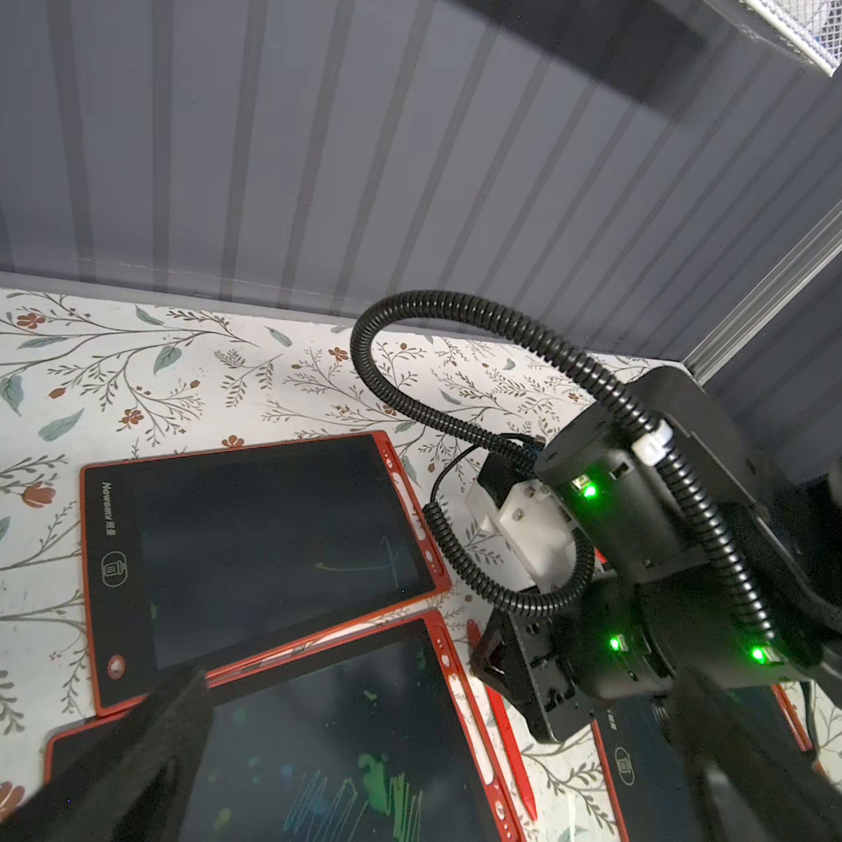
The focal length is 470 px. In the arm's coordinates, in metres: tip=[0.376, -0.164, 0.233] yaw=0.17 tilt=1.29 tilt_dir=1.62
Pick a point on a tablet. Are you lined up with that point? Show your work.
Tablet: at (247, 548)
Where the gripper would land if lowered vertically: (275, 837)
Offset right in the image ≈ -0.052 m
Offset up in the image ≈ 0.137 m
Image right, in the arm's axes = (cos(yaw), sin(yaw)) = (cos(0.17), sin(0.17)) = (0.986, 0.169)
Image up, in the arm's axes = (-sin(yaw), cos(yaw)) = (-0.169, 0.986)
Move = offset right * image right + offset up * image up = -0.052 * (0.986, 0.169) + 0.137 * (-0.169, 0.986) = (-0.074, 0.126) m
Target = tip + move = (0.376, -0.164) + (-0.074, 0.126) = (0.302, -0.038) m
Length of the move = sqrt((-0.074)^2 + 0.126^2) = 0.146 m
Lined up (within 0.02 m)? 0.146 >= 0.02, so no
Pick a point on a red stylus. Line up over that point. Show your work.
Red stylus: at (504, 726)
Where the gripper would land if lowered vertically: (275, 837)
Offset right in the image ≈ 0.134 m
Offset up in the image ≈ 0.057 m
Image right, in the arm's axes = (cos(yaw), sin(yaw)) = (cos(0.17), sin(0.17)) = (0.986, 0.169)
Image up, in the arm's axes = (-sin(yaw), cos(yaw)) = (-0.169, 0.986)
Move = offset right * image right + offset up * image up = 0.134 * (0.986, 0.169) + 0.057 * (-0.169, 0.986) = (0.122, 0.079) m
Target = tip + move = (0.376, -0.164) + (0.122, 0.079) = (0.498, -0.085) m
Length of the move = sqrt(0.122^2 + 0.079^2) = 0.145 m
Lined up before moving (within 0.02 m)? 0.145 >= 0.02, so no
